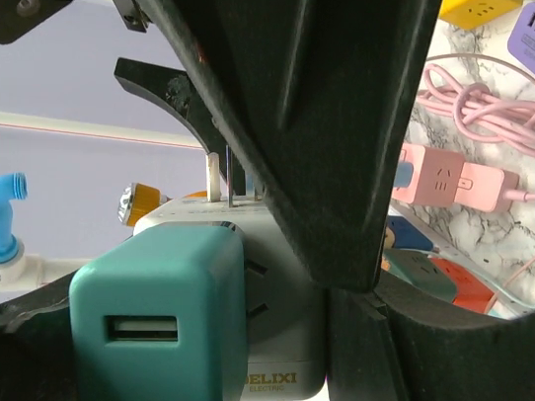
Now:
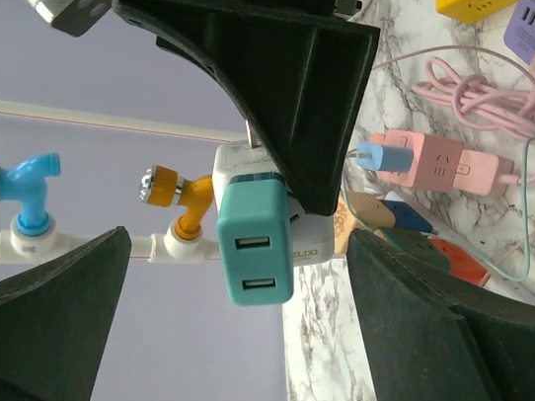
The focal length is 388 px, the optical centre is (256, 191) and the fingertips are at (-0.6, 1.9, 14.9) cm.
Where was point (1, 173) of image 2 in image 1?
out of view
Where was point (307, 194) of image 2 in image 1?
[318, 237]
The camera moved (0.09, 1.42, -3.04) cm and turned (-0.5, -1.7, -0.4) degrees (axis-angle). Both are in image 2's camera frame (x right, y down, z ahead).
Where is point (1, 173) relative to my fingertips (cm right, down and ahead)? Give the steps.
In image 1: out of view, so can't triangulate
Depth ≈ 30.7 cm
Right of the camera ≈ -20.4 cm
Down from the camera ≈ -1.4 cm
Offset = (right, down, depth) − fingertips = (-20.4, -1.4, 30.7) − (-0.6, 1.9, 14.9) = (-19.8, -3.3, 15.8) cm
Between the fingers? no
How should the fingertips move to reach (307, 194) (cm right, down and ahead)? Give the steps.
In image 1: (318, 237)
Lens distortion: small
With the camera's turn undone = (318, 237) rotated by (0.5, 1.7, 0.4) degrees = (329, 234)
Disparity in y = 234 − 194 = 40 px
Pixels from centre = 234 − 191 = 43 px
Depth = (focal length × move down − pixels from centre × move ahead) / disparity = (388 × 1.42 − 43 × (-3.04)) / 40 = (550.96 − (-130.72)) / 40 = 681.68 / 40 = 17.0 cm
Right of the camera = (x − centre x) × depth / focal length = (307 − 256) × 17.0 / 388 = 2.2 cm
Down from the camera = (y − centre y) × depth / focal length = (194 − 191) × 17.0 / 388 = 0.1 cm
Offset = (right, down, depth) − fingertips = (2.2, 0.1, 17.0) − (-0.6, 1.9, 14.9) = (2.8, -1.8, 2.1) cm
Between the fingers? no
